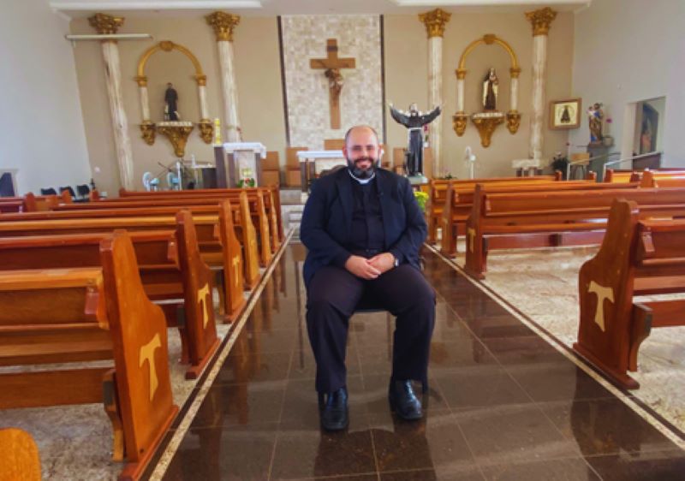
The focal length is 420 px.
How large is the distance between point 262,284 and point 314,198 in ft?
7.39

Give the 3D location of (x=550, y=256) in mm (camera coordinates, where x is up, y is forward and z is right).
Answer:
(-187, 4988, 2451)

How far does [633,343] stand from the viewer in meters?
2.21

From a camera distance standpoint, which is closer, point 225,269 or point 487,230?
point 225,269

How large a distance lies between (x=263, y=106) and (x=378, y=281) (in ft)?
35.7

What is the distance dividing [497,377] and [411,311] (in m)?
0.78

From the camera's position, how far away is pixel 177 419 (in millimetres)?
2039

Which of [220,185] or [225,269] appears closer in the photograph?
[225,269]

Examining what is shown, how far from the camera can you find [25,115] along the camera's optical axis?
29.5ft

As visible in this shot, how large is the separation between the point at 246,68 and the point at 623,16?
955 centimetres

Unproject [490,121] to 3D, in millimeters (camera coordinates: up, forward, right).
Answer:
(3444, 12188, 4259)

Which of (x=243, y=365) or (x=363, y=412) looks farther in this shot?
(x=243, y=365)

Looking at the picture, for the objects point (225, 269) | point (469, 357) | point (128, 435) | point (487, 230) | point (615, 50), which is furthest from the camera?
point (615, 50)

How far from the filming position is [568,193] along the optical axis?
396 centimetres

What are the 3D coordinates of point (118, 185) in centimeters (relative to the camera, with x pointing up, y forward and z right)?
(156, 1196, -634)

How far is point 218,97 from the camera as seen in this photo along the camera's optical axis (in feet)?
38.7

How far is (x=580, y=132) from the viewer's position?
1181 centimetres

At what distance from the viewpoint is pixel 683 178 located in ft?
15.6

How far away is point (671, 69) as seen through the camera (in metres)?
8.59

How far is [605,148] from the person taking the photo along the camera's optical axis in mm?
10820

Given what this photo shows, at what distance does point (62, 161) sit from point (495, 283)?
35.5 ft

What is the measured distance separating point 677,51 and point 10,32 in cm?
1351

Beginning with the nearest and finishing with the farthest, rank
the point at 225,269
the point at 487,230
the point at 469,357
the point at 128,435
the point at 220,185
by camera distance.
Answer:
the point at 128,435 < the point at 469,357 < the point at 225,269 < the point at 487,230 < the point at 220,185
